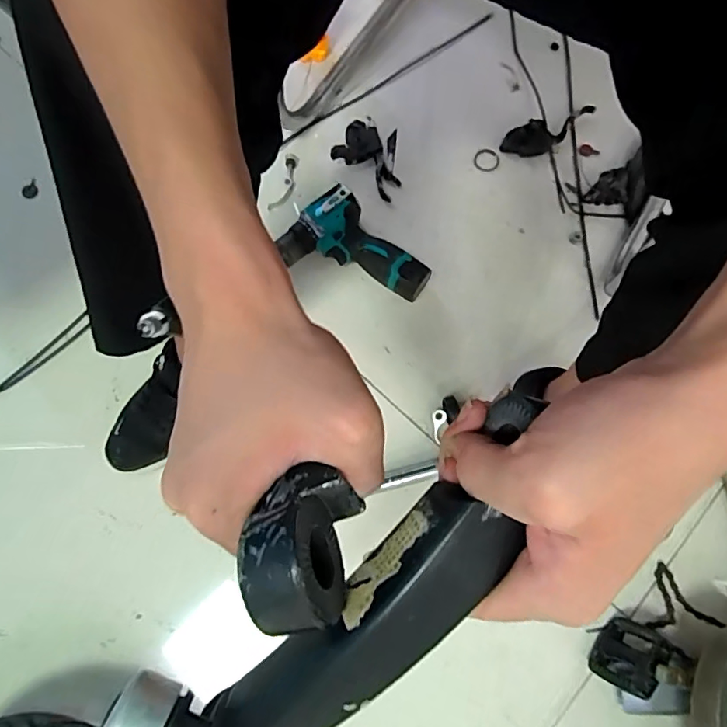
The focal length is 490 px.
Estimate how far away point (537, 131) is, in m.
0.76
